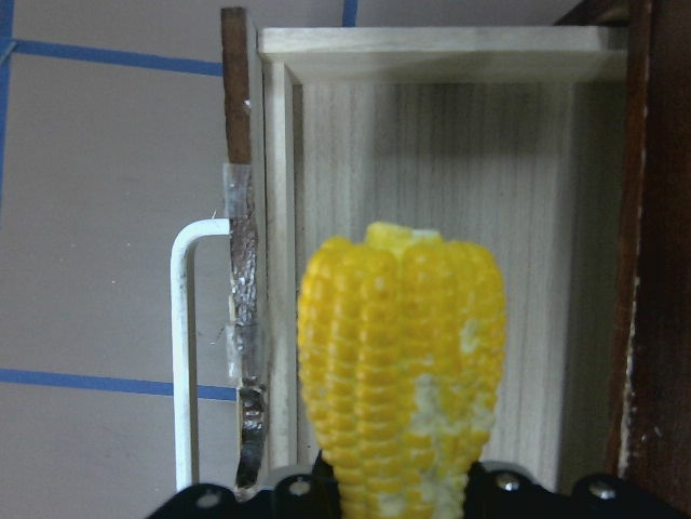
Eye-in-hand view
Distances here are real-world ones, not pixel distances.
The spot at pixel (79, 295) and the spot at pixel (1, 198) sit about 88 millimeters from each other.
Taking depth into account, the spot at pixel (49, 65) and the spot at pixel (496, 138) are 315 millimeters apart.
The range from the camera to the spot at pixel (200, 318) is 379 millimeters.
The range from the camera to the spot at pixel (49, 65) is 355 millimeters.
